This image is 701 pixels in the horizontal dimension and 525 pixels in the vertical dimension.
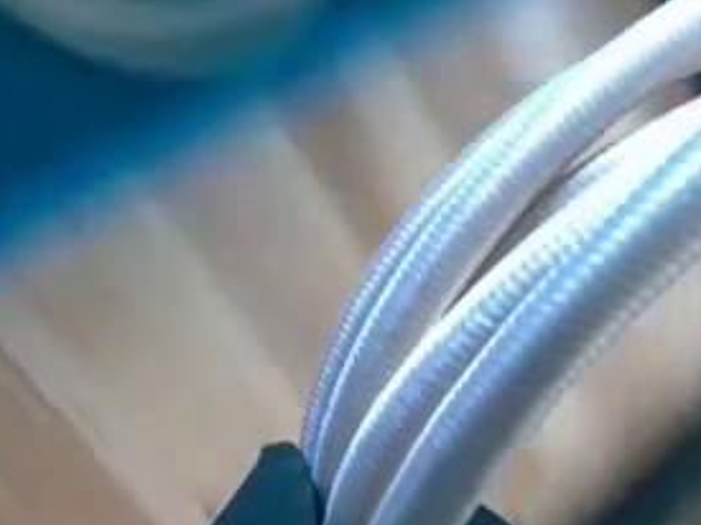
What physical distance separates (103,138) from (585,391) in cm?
19.3

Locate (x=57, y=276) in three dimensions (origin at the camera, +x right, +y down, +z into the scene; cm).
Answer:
(-8.3, 0.4, 22.7)

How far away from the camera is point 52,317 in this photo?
22.7 cm

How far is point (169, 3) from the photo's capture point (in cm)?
22.4

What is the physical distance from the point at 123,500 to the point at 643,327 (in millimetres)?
198

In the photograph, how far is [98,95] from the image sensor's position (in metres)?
0.226

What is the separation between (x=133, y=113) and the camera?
231 mm

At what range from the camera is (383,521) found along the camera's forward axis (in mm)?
73

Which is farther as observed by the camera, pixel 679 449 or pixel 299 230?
pixel 679 449

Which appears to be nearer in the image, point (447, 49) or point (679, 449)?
point (447, 49)

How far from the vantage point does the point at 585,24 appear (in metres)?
0.290

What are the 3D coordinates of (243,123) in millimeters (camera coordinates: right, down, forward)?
(-32, -40, 245)

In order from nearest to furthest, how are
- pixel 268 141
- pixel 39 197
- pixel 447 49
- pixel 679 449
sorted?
1. pixel 39 197
2. pixel 268 141
3. pixel 447 49
4. pixel 679 449

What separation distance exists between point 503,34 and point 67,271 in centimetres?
15.7

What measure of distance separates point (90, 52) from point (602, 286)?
0.186 metres

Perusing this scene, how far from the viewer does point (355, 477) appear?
80 millimetres

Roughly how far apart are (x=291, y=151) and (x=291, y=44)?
3.1cm

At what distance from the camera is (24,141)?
0.219 m

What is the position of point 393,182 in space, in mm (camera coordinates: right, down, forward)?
(13, -25, 268)

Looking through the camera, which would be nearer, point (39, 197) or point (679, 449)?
point (39, 197)

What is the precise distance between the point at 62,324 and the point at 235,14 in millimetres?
100

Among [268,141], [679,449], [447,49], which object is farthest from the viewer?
[679,449]

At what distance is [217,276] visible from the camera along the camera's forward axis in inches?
9.70
